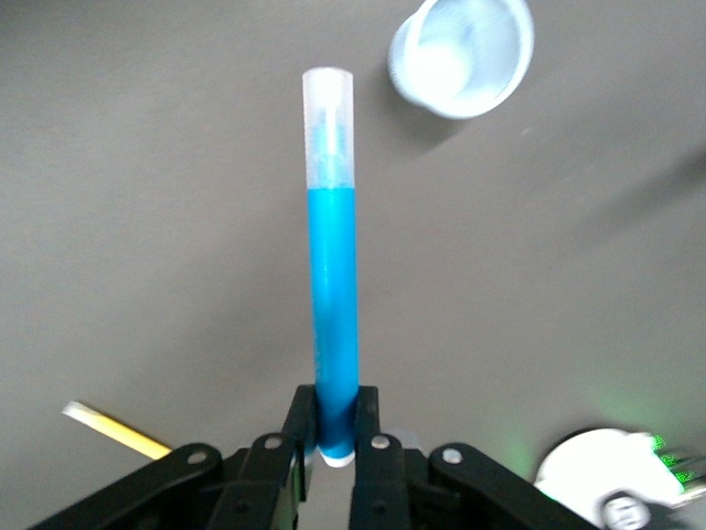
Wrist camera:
With pixel x increasing to the right, is the blue cup's x-coordinate minus the image centre's x negative or positive?
(A) negative (B) positive
Answer: (B)
If the image were mirrored left to right before planning, on which side, right or left, would the blue cup appear?
(A) right (B) left
Answer: (B)
